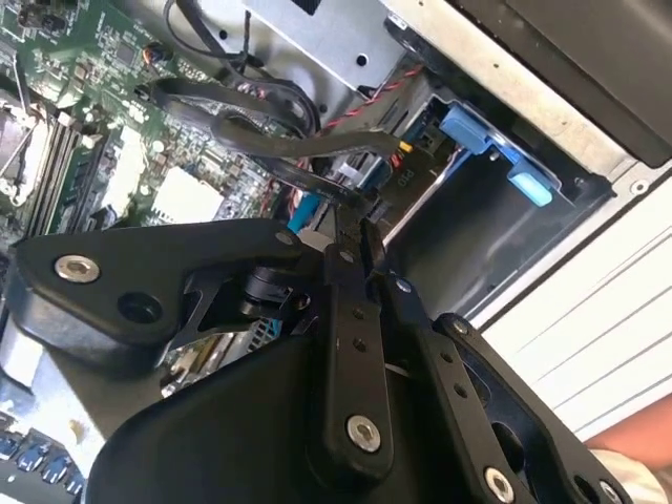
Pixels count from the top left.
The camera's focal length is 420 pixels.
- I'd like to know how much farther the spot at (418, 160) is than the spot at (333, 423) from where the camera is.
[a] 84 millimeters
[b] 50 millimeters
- a
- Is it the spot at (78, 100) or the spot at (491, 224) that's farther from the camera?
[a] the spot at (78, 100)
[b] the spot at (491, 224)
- a
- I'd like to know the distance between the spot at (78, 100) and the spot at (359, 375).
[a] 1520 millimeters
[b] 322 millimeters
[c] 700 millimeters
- b
